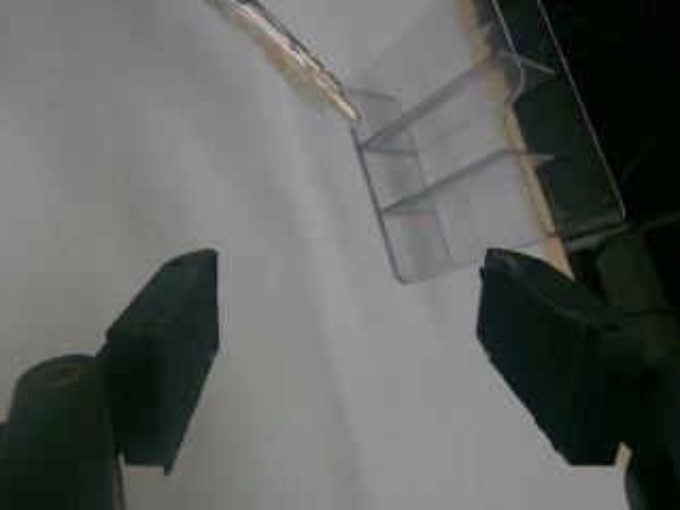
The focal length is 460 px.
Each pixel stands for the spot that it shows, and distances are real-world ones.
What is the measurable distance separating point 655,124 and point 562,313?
1.766 metres

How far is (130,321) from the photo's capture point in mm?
66

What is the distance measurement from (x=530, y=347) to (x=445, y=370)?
188 mm

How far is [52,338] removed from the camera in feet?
0.467

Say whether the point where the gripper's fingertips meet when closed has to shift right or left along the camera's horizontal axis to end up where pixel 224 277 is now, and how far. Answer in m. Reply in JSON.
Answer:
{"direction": "left", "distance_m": 0.049}

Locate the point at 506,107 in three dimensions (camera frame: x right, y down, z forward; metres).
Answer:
(0.073, -0.065, 0.208)

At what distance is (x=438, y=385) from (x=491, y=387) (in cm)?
5.0

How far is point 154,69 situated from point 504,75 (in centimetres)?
15.4

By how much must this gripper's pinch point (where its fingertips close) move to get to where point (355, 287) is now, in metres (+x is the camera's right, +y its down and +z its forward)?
(0.007, 0.011, 0.126)

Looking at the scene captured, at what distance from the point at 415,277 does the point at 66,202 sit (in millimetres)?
180

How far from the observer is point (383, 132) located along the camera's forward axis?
0.259 metres

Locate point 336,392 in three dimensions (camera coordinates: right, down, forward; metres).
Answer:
(-0.002, 0.062, 0.211)

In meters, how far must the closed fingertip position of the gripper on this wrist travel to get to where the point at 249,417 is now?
0.095

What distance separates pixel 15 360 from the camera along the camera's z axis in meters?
0.134

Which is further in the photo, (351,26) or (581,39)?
(581,39)

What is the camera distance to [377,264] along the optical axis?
0.254 metres

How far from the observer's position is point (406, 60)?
24.3cm

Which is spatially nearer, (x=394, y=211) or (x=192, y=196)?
(x=192, y=196)

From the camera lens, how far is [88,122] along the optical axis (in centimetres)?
17.1

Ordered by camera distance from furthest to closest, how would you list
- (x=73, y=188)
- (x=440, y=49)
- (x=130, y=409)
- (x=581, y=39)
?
(x=581, y=39) → (x=440, y=49) → (x=73, y=188) → (x=130, y=409)

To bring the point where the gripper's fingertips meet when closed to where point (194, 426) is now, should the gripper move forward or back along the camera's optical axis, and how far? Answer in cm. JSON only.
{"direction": "forward", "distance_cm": 5.2}

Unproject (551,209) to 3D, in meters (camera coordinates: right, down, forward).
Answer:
(0.104, -0.023, 0.236)

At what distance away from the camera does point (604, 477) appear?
339mm

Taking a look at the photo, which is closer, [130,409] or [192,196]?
[130,409]

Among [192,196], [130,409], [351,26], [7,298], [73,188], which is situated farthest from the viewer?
[351,26]

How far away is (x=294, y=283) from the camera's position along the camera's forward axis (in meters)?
0.213

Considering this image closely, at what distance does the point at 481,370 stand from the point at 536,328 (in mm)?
217
